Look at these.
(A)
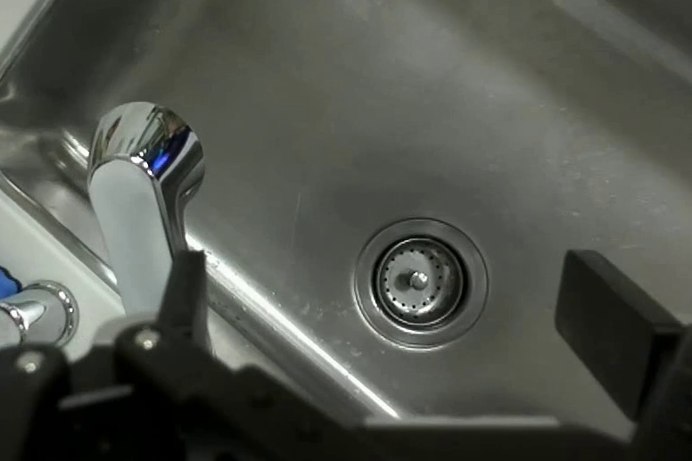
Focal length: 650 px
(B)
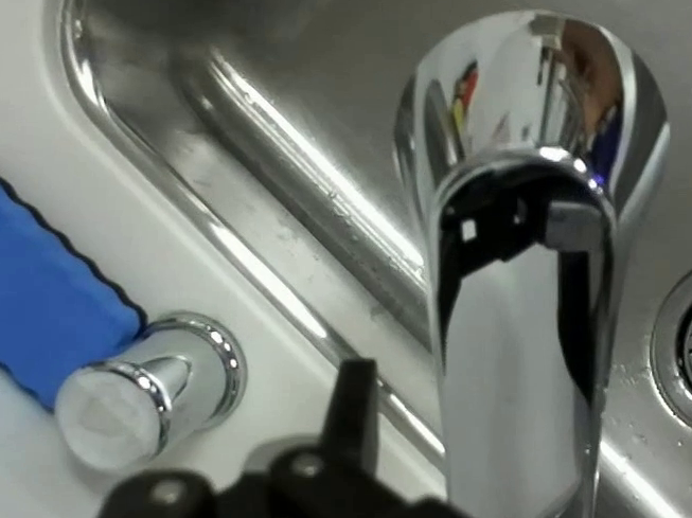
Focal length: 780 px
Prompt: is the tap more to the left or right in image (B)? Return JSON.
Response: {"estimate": "right"}

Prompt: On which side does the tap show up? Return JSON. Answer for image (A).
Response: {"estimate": "left"}

